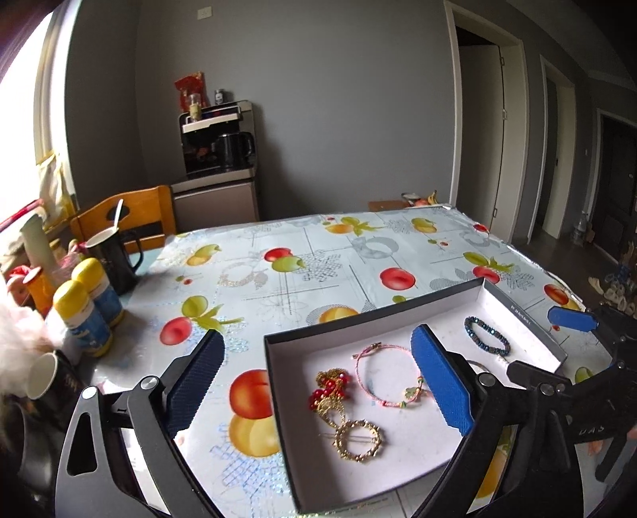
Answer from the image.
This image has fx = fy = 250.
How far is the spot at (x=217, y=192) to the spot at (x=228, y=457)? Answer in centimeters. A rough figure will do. 99 centimeters
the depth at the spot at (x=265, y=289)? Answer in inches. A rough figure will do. 14 inches
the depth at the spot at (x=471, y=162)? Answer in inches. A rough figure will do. 68 inches
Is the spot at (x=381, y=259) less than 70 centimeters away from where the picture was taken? yes
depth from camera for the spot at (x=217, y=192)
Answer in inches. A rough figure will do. 37 inches
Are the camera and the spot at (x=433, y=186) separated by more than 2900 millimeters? no
